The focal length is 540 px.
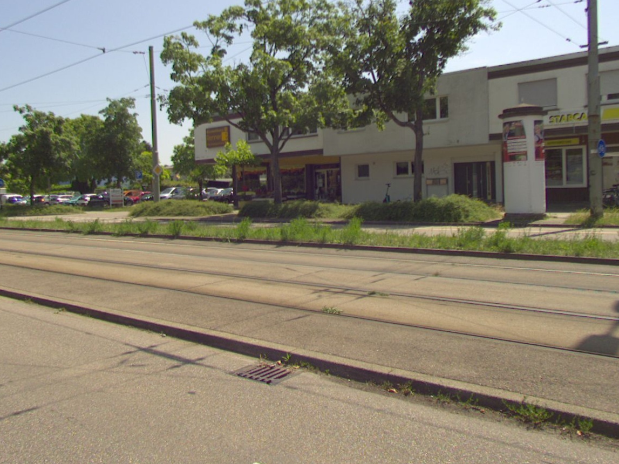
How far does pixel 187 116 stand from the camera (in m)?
28.2

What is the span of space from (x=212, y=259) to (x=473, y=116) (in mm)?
20388

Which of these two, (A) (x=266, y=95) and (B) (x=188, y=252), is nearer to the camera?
(B) (x=188, y=252)

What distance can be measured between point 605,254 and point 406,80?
44.1ft

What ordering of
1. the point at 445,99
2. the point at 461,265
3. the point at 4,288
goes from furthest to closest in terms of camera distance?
the point at 445,99 → the point at 461,265 → the point at 4,288

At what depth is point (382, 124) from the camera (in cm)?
2842

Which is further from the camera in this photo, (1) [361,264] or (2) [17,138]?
(2) [17,138]

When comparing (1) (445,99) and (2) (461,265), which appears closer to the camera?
(2) (461,265)

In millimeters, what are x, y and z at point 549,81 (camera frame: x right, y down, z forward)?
(11216, -6917, 26018)

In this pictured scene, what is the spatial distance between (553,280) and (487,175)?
23.0 metres

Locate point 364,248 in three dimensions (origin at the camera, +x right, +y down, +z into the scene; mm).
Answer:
(1209, 349, 12261)

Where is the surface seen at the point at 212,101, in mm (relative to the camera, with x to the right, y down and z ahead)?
(-4889, -6405, 26588)

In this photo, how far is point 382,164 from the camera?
3343cm

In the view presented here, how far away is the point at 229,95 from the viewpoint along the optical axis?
2595cm

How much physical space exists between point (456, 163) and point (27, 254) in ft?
78.0

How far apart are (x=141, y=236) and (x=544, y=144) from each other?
14.8 metres

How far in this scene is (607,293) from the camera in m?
7.27

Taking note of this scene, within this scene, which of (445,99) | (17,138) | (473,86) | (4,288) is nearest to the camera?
(4,288)

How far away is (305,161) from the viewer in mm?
36965

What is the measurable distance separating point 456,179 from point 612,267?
22645 millimetres

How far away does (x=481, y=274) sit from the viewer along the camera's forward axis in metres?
8.85

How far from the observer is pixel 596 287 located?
7.68 m

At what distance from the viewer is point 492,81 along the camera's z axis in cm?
2738
